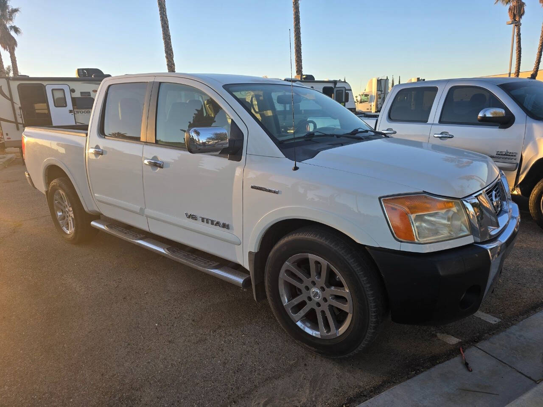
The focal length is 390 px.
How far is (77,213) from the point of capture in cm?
454

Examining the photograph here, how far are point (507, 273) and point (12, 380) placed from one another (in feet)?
13.5

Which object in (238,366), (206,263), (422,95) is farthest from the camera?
(422,95)

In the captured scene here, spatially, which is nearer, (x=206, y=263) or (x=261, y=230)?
(x=261, y=230)

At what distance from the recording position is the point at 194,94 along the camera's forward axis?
10.4ft

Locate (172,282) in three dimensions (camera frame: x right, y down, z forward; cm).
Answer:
(-96, 77, 378)

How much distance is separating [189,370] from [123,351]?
56cm

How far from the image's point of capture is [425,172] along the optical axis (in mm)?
2330

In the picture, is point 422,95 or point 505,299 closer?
point 505,299

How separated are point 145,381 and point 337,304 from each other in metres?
1.31

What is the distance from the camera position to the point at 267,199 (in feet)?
8.55

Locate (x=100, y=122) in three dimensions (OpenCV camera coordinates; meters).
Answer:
(-1.79, -0.85, 4.06)

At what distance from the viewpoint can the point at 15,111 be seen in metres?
12.5

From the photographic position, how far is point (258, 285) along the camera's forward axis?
285cm

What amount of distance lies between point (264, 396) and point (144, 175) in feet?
6.89

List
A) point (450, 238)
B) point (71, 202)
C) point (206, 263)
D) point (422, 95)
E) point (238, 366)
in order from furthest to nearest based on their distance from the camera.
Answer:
1. point (422, 95)
2. point (71, 202)
3. point (206, 263)
4. point (238, 366)
5. point (450, 238)

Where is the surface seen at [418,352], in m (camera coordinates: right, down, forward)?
(1.01, 1.02, 2.65)

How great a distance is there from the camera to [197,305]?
11.0 feet

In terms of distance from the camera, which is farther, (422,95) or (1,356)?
(422,95)

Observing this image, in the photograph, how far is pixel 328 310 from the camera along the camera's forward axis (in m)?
2.50

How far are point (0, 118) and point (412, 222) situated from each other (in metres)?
14.1

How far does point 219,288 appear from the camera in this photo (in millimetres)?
3646

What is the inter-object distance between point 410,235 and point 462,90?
402 centimetres
